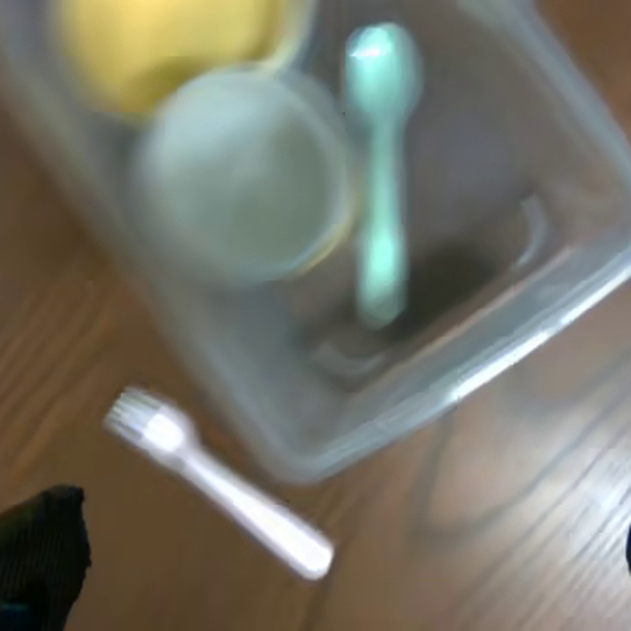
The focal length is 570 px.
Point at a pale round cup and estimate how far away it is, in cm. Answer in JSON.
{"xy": [244, 172], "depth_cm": 20.7}
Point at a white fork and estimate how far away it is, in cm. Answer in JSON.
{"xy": [214, 481], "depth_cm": 34.5}
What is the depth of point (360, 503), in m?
0.333
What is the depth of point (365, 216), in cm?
31.5
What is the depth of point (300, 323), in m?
0.332
